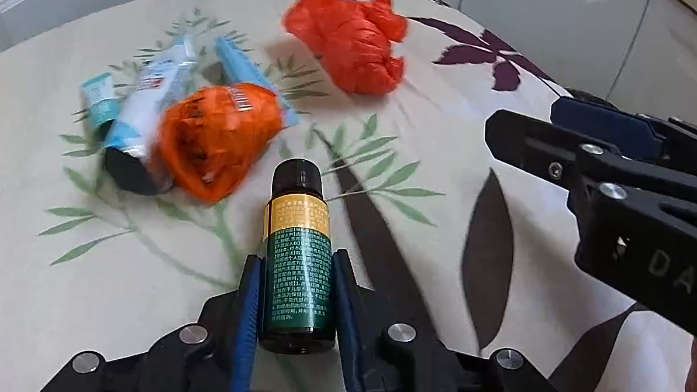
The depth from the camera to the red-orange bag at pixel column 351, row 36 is eighteen centimetres.
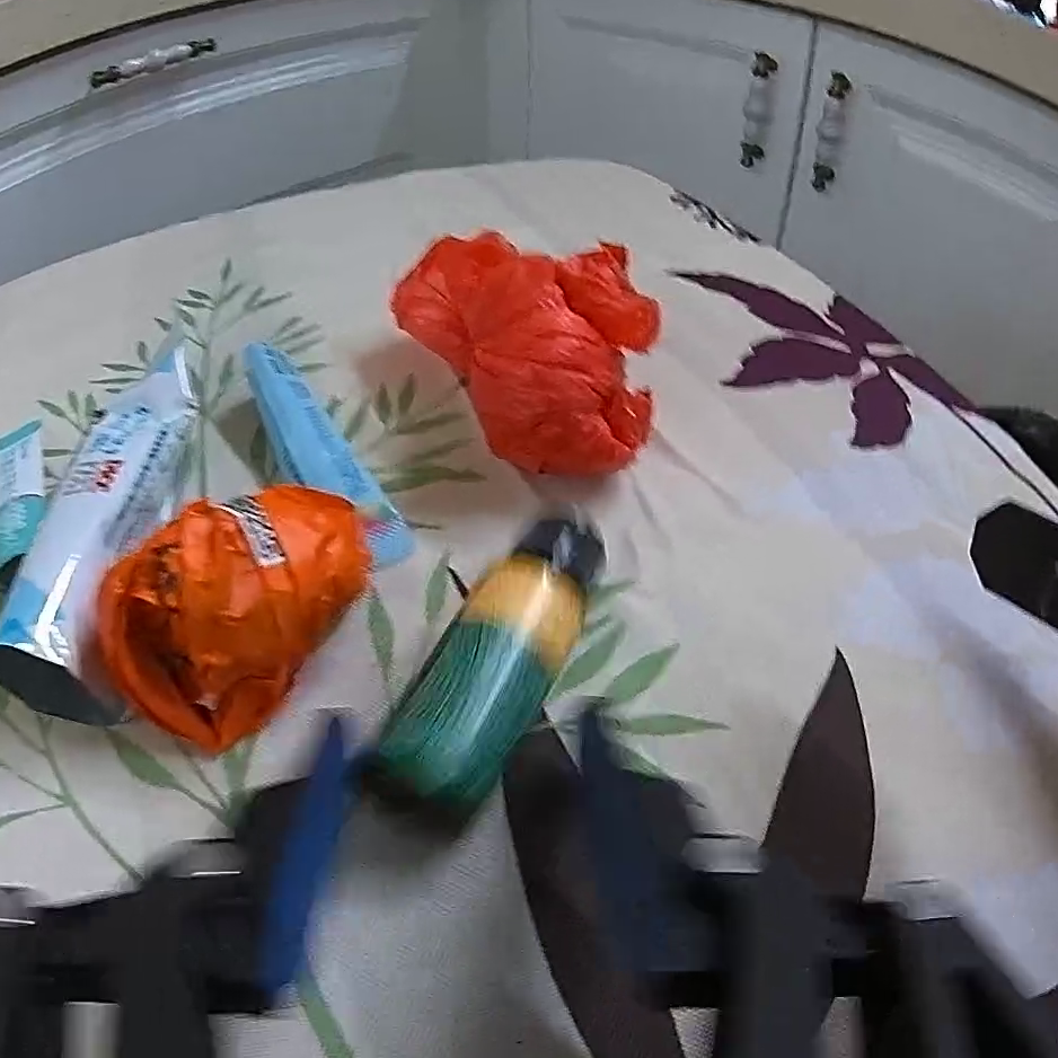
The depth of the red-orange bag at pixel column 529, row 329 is sixteen centimetres.
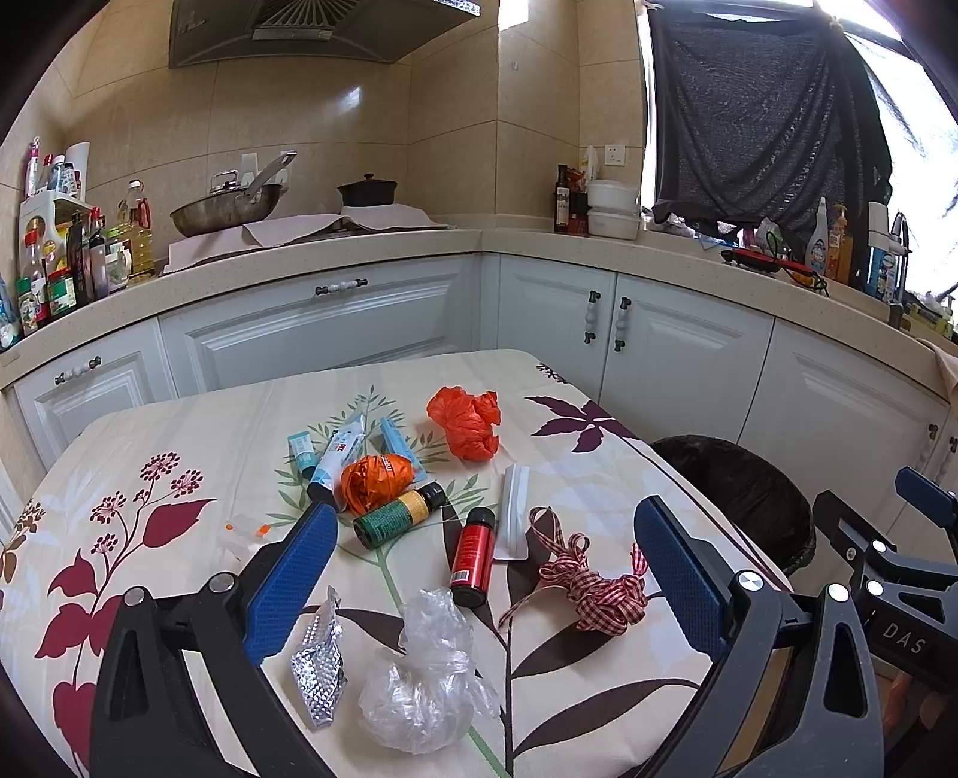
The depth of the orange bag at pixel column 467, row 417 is thirty-two centimetres.
